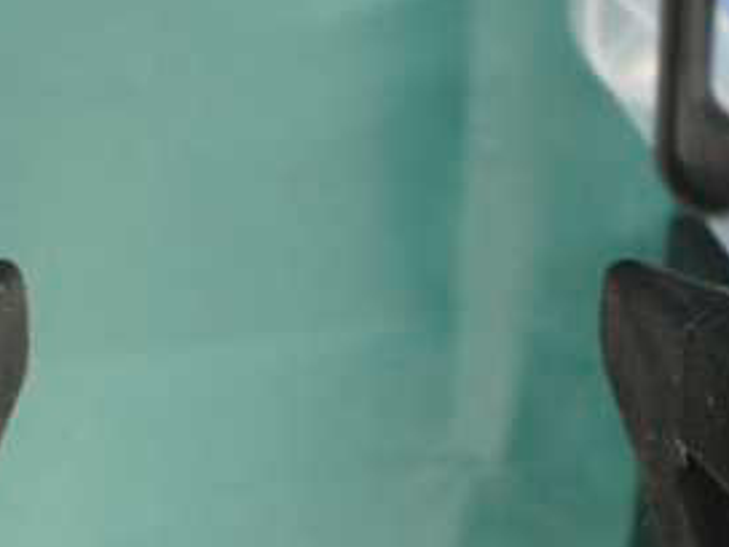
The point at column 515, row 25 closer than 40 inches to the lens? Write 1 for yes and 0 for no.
1

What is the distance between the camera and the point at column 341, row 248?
15.8 inches

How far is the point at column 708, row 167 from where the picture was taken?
11.5 inches

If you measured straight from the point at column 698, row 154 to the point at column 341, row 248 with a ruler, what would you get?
4.9 inches

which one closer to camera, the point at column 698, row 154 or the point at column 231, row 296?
The point at column 698, row 154

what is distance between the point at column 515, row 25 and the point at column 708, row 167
4.0 inches

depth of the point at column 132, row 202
15.2 inches

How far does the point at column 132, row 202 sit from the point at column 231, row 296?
1.3 inches

